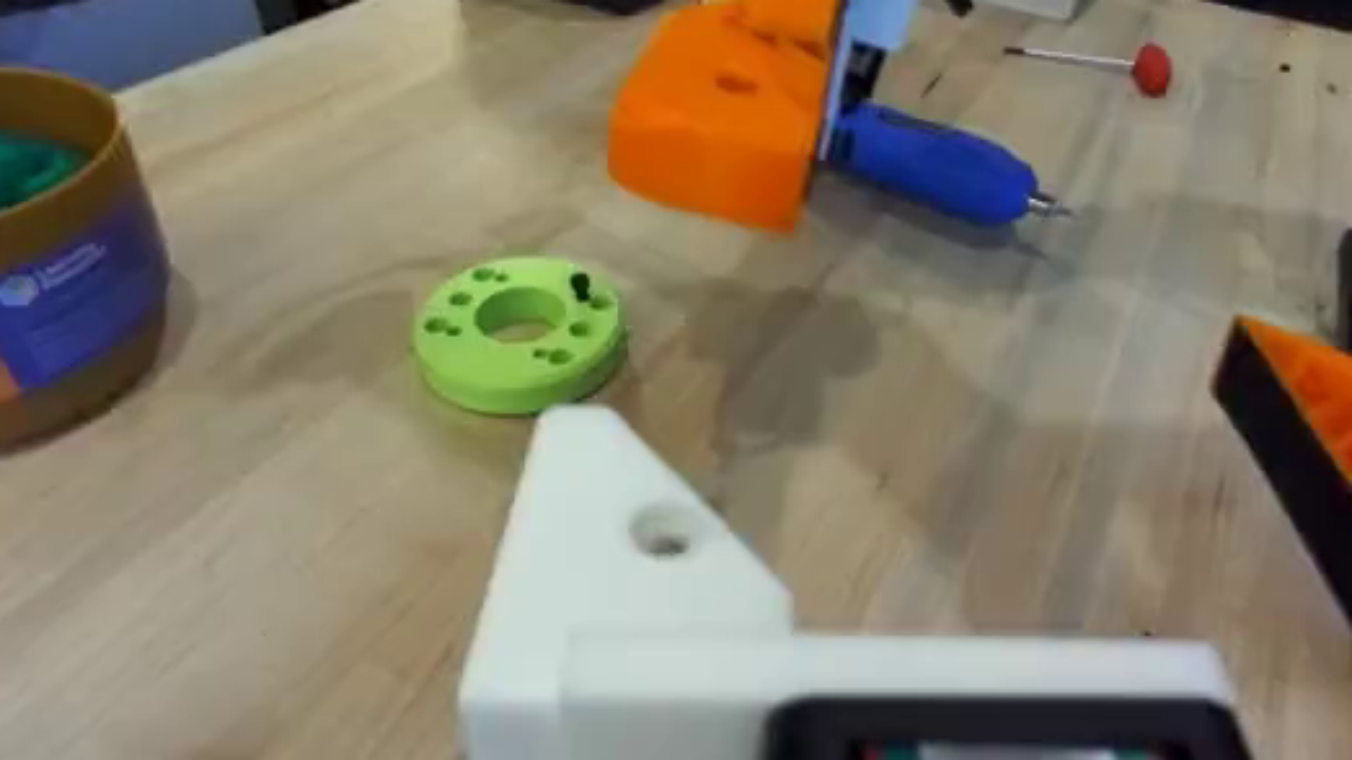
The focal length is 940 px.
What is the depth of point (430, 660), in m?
0.301
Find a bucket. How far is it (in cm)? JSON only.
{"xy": [42, 272], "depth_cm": 32.4}
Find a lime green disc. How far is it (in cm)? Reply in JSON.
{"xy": [518, 329], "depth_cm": 42.9}
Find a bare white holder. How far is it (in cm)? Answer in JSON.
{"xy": [644, 580], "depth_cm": 12.6}
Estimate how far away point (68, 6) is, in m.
1.286
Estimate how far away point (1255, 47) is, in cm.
80.1
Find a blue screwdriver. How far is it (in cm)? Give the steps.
Location: (929, 158)
Edge pixels: (934, 211), (966, 129)
Apparent span = √((966 − 934)² + (211 − 129)²) = 88 px
Actual span ≈ 4.9 cm
Depth = focal length × actual span ÷ apparent span = 940 × 4.9 ÷ 88 = 52.3 cm
